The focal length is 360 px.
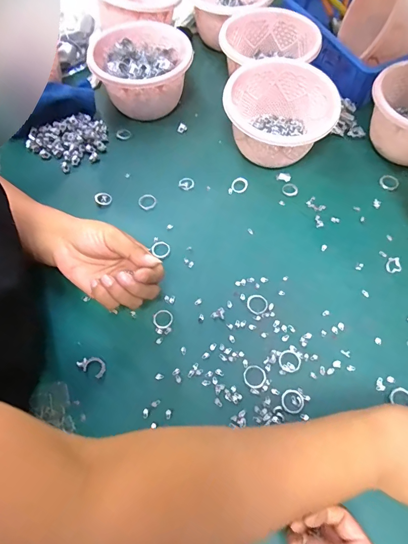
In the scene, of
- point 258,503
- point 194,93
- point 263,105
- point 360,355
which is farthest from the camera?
point 194,93

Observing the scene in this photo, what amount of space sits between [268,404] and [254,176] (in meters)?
0.315

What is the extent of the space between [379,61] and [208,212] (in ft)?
1.157

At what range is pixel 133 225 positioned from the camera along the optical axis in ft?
1.581

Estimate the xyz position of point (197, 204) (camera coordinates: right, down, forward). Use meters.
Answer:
(-0.009, -0.095, 0.506)

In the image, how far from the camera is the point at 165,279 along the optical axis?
445 millimetres

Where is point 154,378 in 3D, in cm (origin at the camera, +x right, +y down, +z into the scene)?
(-5.4, 11.6, 39.3)

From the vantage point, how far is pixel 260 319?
0.421m

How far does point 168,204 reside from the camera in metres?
0.504

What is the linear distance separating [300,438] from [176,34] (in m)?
0.576

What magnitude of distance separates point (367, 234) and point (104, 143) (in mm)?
401

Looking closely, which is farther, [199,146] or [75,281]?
[199,146]

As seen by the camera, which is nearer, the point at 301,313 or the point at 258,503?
the point at 258,503

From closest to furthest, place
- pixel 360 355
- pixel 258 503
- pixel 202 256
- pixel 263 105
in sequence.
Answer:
pixel 258 503 → pixel 360 355 → pixel 202 256 → pixel 263 105

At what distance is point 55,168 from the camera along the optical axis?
1.734ft

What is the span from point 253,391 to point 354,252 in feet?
0.725

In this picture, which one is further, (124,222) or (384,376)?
(124,222)

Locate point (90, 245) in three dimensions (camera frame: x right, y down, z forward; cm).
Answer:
(-11.8, -2.8, 37.2)

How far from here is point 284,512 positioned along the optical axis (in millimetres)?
228

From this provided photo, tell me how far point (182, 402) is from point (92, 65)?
1.569 ft

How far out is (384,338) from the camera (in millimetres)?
411

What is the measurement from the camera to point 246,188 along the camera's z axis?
0.510m

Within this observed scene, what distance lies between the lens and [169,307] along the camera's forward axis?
0.429 meters
